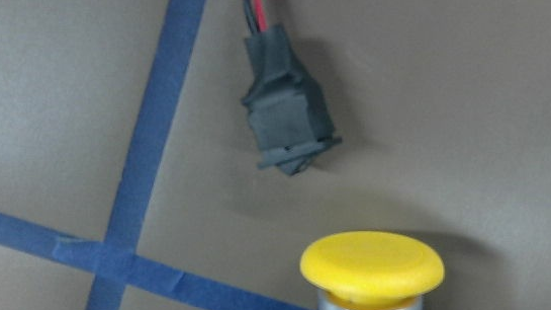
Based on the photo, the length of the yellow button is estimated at 3.8 cm.
